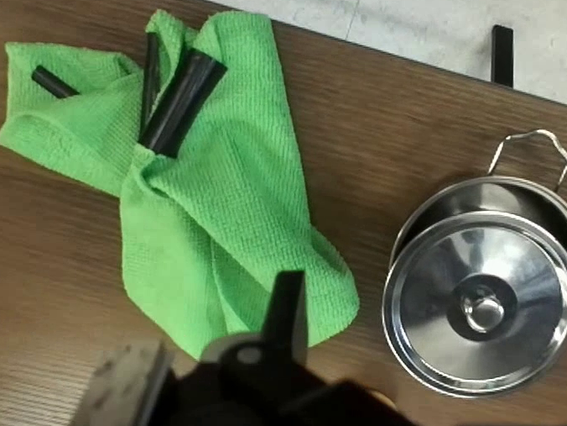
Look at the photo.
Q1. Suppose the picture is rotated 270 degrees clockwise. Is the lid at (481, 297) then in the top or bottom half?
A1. Top

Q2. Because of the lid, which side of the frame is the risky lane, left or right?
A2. Right

